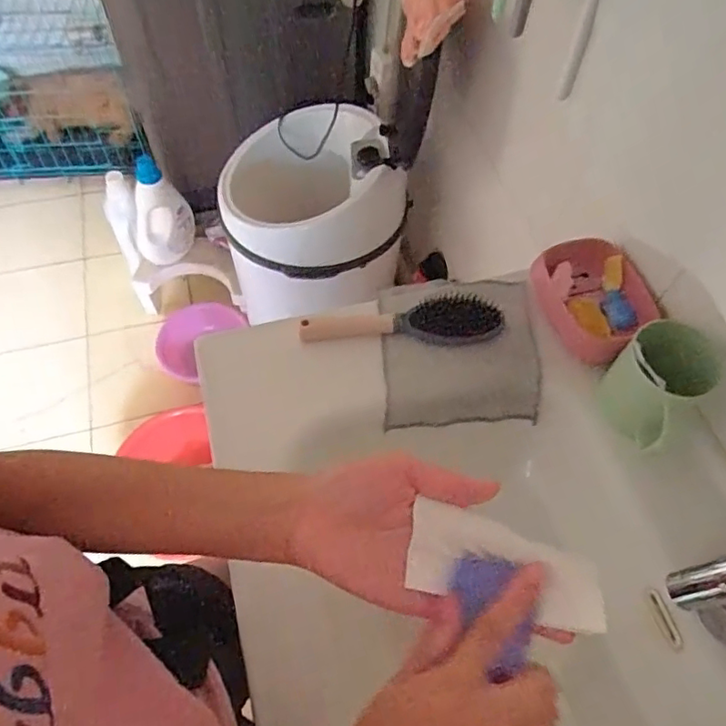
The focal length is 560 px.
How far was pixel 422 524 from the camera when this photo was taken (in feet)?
1.04

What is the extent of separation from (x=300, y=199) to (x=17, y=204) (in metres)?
1.06

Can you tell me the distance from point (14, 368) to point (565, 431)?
1.52m

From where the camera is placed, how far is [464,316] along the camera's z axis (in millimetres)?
643

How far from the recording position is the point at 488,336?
638 millimetres

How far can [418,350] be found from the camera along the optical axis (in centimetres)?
63.0

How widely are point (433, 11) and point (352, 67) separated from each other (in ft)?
2.43

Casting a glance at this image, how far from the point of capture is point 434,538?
317 mm

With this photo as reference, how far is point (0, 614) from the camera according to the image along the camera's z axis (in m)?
0.23

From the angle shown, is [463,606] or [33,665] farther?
[463,606]

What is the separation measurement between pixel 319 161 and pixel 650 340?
0.87 m

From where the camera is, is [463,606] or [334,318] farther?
[334,318]

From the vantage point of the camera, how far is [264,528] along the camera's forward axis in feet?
1.06

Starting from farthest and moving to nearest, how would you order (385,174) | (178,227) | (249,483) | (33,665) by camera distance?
1. (178,227)
2. (385,174)
3. (249,483)
4. (33,665)

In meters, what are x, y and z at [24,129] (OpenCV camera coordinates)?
(-1.056, -0.727, 1.750)

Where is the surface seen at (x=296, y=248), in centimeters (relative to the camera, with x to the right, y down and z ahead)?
(-12.6, -21.6, 106.2)

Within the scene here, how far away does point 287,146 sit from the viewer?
1.21 m

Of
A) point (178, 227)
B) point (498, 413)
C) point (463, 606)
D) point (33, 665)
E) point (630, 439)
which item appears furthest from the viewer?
point (178, 227)

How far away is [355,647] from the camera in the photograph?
20.77 inches

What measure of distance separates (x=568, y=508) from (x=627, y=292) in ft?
0.83

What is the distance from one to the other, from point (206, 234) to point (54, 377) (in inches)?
23.09

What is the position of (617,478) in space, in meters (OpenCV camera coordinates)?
(0.254, 0.116, 0.561)
